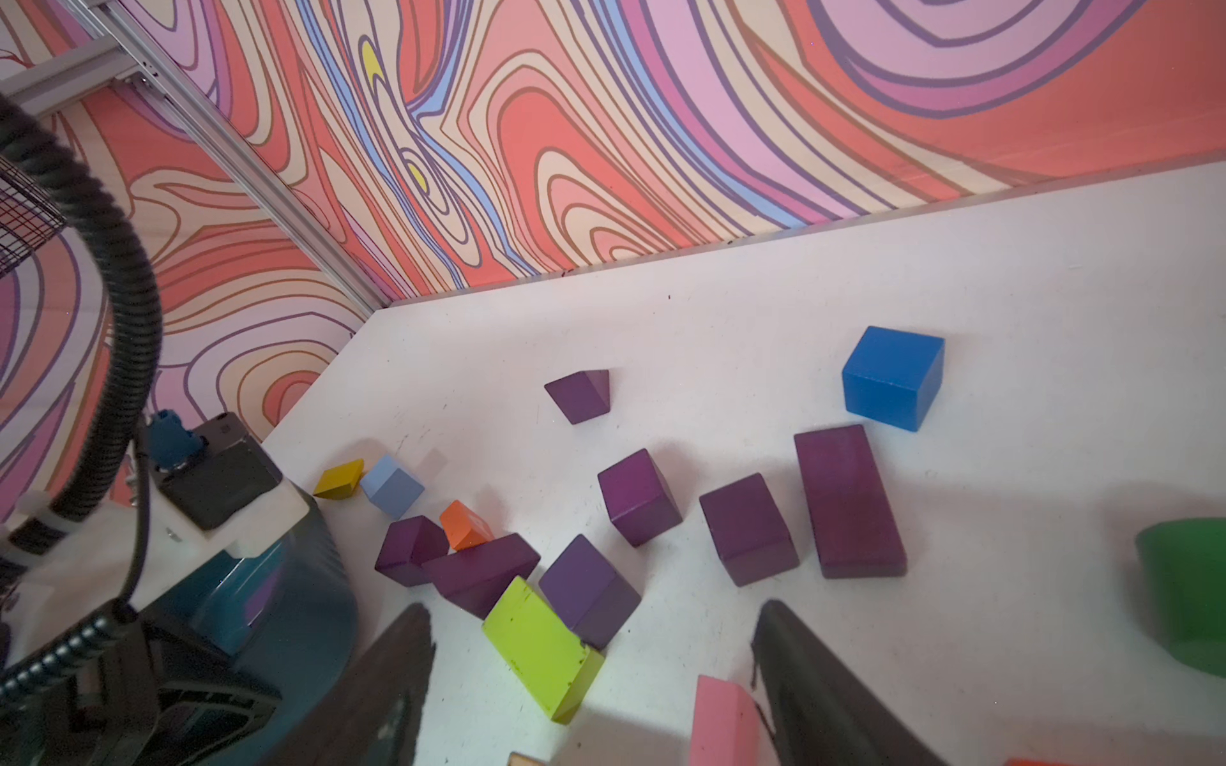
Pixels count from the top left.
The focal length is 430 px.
Input: Toward the lime-green block at (546, 655), does the blue cube at (896, 365) need to move up or down in the image? Answer in JSON.
Output: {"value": "down"}
Input: Is the purple cube at (751, 535) wider than what fits between fingers that open to 5.9 cm? Answer in JSON.
Output: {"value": false}
Input: What 3D move in camera directions (left/right, up/down, forward/back) takes the blue cube at (896, 365) to the position of the purple cube at (751, 535)? (Unit: cm) Positive means right and down and forward. Answer in JSON.
Output: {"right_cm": -7.0, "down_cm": 6.6, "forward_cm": -1.4}
Input: To get to the lime-green block at (546, 655) in this view, which way must the blue cube at (896, 365) slide, left or right? Answer in JSON.
Output: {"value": "left"}
